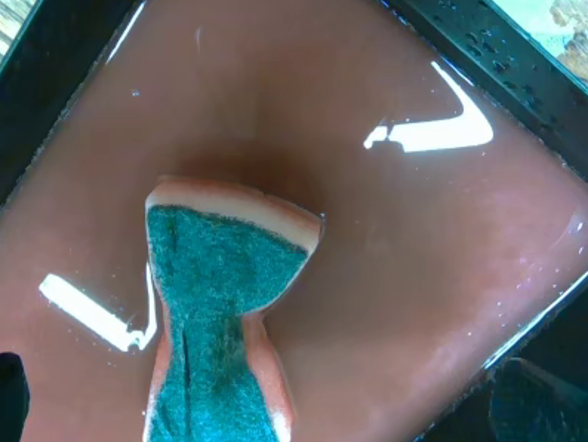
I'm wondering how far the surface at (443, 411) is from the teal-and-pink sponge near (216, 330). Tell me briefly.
About 97 mm apart.
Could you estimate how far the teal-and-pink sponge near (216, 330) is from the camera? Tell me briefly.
The depth is 149 mm.
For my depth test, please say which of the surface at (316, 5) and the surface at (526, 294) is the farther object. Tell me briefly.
The surface at (526, 294) is the farther one.
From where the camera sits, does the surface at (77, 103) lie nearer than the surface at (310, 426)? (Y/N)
Y
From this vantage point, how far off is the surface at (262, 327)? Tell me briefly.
175 mm or so.
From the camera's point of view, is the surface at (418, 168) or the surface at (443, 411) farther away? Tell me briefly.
The more distant is the surface at (443, 411).
